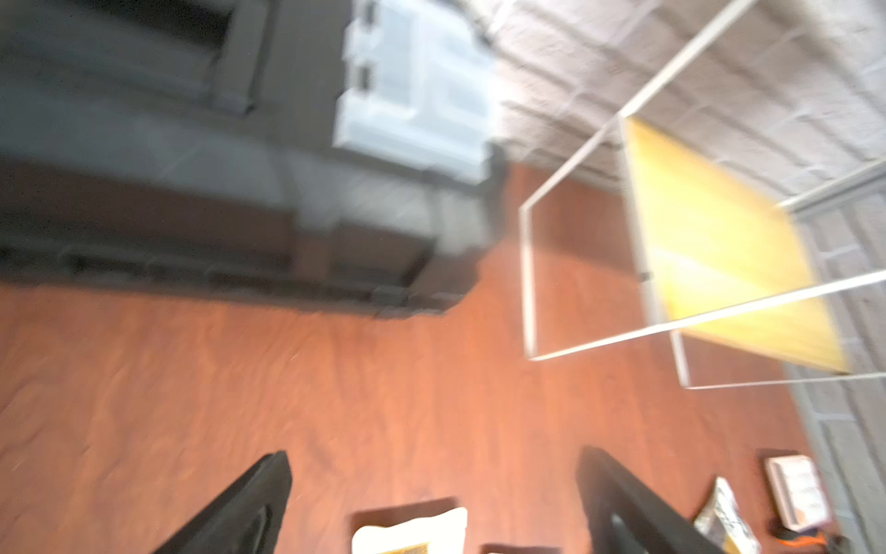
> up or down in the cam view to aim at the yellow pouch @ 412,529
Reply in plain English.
To face the yellow pouch @ 412,529 head-on, the arm should shift in its camera frame down.
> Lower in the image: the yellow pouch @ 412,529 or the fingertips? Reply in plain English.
In the image, the yellow pouch @ 412,529 appears lower than the fingertips.
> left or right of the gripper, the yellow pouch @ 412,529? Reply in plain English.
The side of the gripper that the yellow pouch @ 412,529 is on is the left.
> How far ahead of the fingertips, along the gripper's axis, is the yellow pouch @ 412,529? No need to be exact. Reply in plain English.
The approach-axis offset between the TCP and the yellow pouch @ 412,529 is 8 centimeters.
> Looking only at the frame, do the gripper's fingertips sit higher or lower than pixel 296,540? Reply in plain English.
The gripper's fingertips are higher in the frame.
